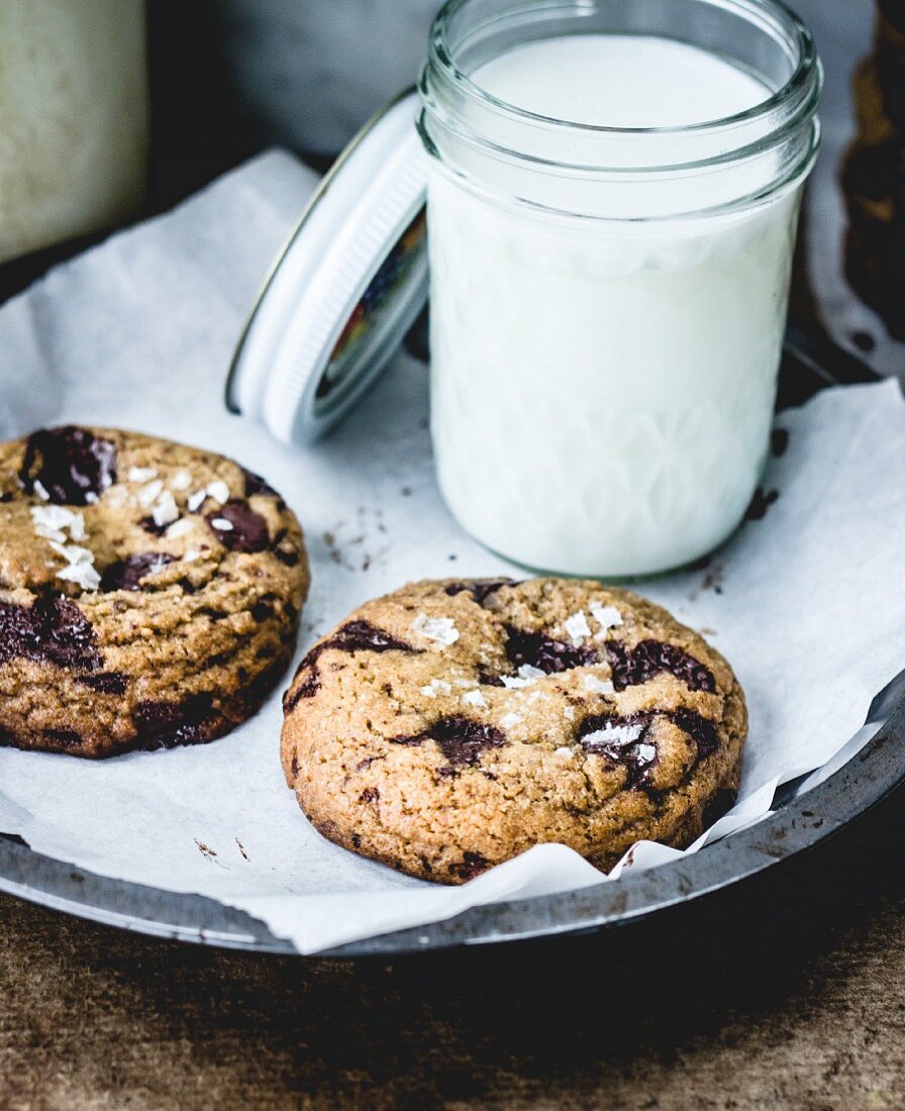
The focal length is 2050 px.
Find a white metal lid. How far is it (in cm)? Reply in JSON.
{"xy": [339, 286], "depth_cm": 40.1}
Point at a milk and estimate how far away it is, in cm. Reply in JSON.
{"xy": [606, 323], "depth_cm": 36.5}
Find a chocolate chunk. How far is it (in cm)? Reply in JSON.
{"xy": [341, 644], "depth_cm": 36.1}
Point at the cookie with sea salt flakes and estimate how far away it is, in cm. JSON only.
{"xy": [512, 725], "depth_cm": 34.0}
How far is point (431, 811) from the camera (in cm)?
33.0
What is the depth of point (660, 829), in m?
0.333
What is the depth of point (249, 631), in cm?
36.9
